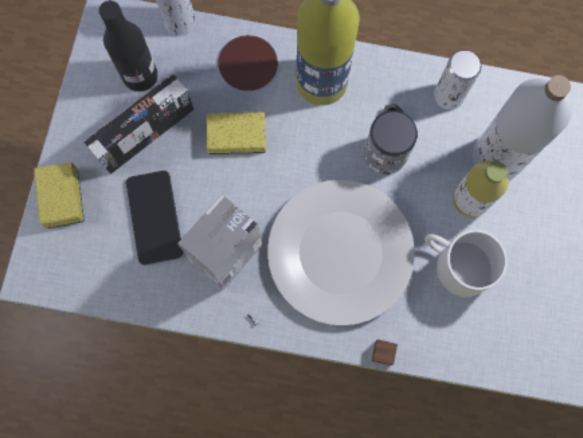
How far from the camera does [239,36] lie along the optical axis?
4.381ft

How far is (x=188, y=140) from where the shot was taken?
4.261 ft

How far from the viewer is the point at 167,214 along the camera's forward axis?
126.3cm

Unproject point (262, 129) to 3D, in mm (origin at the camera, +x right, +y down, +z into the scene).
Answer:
(-47, -145, 1270)

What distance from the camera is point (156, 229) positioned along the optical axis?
4.127 ft

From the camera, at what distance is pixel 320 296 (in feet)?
4.052

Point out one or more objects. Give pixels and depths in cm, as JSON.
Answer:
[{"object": "bottle", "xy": [481, 188], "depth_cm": 114.6}, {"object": "plate", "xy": [340, 251], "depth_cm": 125.4}, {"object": "sponge", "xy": [235, 133], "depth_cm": 126.8}]

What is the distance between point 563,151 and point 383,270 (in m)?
0.373

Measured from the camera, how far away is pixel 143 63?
4.034 feet

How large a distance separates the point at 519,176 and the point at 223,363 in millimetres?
955

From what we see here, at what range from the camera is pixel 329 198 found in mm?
1266

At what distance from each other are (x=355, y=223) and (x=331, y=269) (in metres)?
0.084

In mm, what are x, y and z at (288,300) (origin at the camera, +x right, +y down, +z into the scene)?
(-5, 125, 1222)

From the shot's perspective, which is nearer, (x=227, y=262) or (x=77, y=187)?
(x=227, y=262)

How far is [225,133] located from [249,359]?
2.737ft

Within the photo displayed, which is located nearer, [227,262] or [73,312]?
[227,262]

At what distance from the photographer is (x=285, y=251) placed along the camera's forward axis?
1.247 meters
